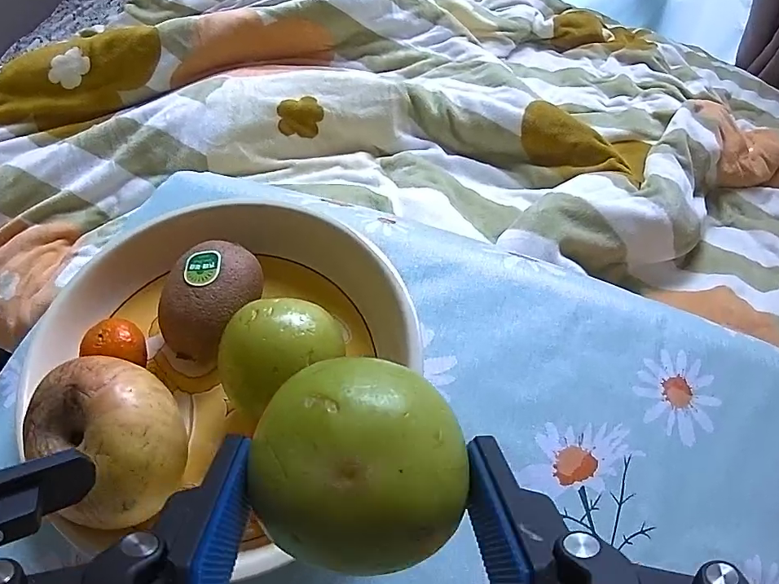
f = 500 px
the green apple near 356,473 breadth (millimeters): 47
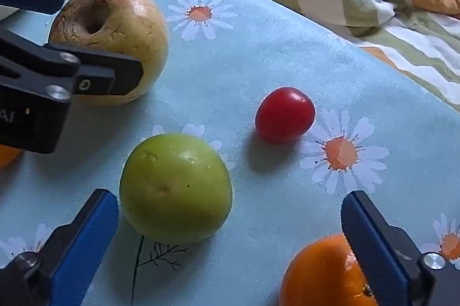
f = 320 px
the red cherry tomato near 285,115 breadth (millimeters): 34
